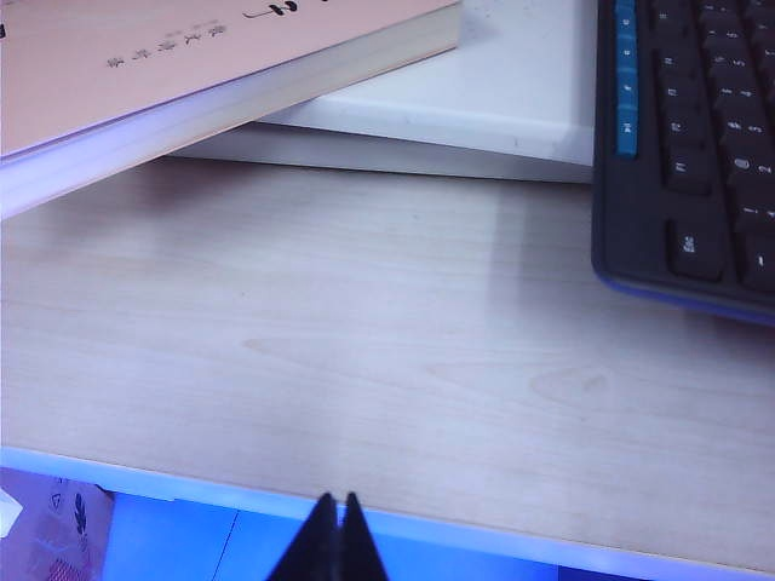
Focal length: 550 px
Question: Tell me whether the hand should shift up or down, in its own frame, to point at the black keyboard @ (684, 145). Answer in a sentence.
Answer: To aim directly at the black keyboard @ (684, 145), the end effector must shift, in its own frame, up.

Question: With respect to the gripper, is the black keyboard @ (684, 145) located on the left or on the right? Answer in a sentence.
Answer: To grasp the black keyboard @ (684, 145), the jaws have to slide right.

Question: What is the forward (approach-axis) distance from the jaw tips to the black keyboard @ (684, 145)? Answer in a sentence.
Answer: Projected onto the approach axis, the distance from the fingertips to the black keyboard @ (684, 145) comes to 0.115 m.

